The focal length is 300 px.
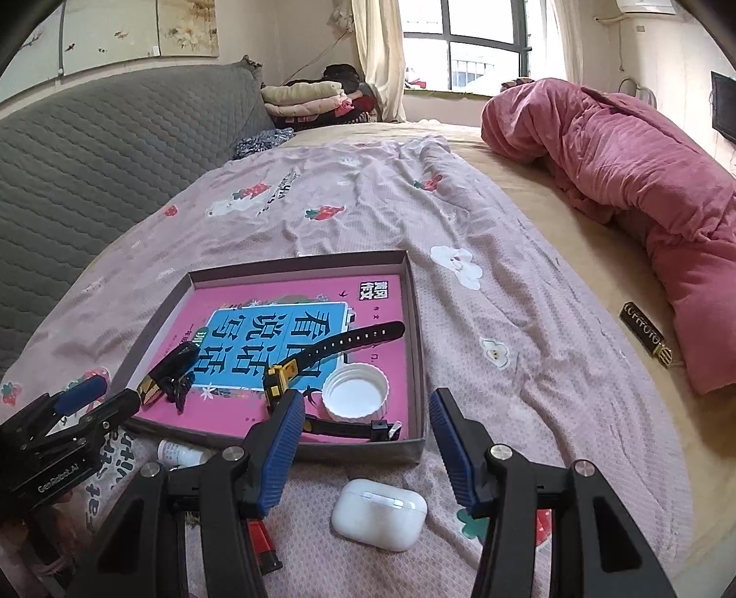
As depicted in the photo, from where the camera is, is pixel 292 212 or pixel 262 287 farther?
pixel 292 212

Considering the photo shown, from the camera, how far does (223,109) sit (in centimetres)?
109.4

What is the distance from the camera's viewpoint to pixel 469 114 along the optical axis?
7.531 ft

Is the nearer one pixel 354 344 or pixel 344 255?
pixel 354 344

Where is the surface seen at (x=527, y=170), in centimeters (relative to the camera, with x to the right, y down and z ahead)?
(46.7, -38.8, 72.5)

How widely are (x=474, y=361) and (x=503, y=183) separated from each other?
1.871 feet

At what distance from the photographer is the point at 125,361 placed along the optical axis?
0.772ft

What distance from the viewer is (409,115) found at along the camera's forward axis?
93.23 inches

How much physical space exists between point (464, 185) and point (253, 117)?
1421 millimetres

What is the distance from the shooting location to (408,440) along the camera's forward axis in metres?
0.159

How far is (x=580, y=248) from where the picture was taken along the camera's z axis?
16.09 inches

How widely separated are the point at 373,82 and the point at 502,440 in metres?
2.648

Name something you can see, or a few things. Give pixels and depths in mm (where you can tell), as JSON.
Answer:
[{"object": "white earbud case", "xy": [380, 514], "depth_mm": 146}, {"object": "pink quilt", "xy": [637, 175]}]

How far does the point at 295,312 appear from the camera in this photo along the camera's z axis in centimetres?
31.0

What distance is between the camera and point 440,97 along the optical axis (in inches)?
88.46

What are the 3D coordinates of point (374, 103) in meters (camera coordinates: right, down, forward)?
(0.055, -1.631, 2.072)

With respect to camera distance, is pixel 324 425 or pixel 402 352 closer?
pixel 324 425

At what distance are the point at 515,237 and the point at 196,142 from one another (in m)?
1.205
